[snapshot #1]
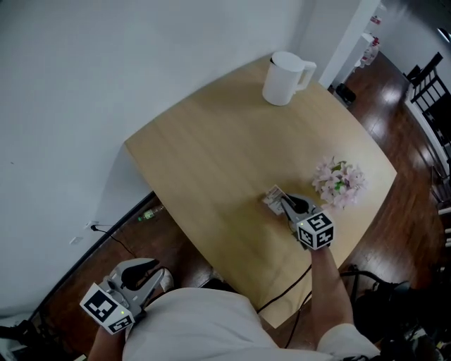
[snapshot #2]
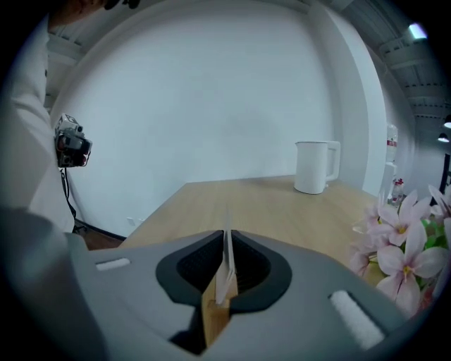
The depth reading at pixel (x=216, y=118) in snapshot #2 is 24 inches.
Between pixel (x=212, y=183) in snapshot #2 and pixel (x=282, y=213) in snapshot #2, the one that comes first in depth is pixel (x=282, y=213) in snapshot #2.
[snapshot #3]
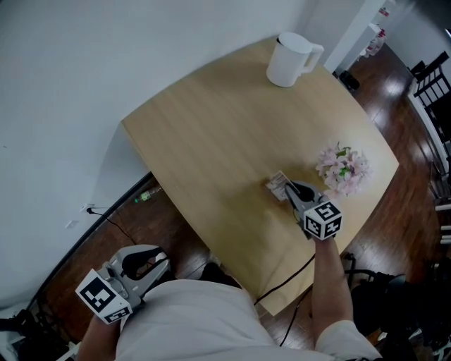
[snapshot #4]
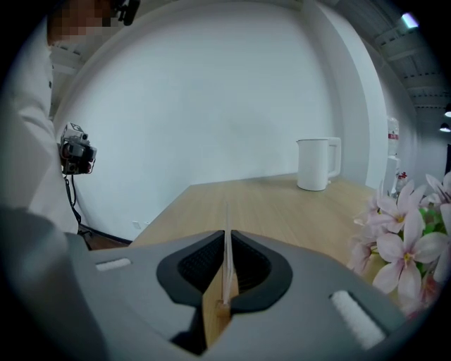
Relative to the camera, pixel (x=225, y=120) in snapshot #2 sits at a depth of 24 inches.
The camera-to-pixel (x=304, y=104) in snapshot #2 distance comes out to 21 inches.
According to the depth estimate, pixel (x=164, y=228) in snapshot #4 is 12 inches from the camera.
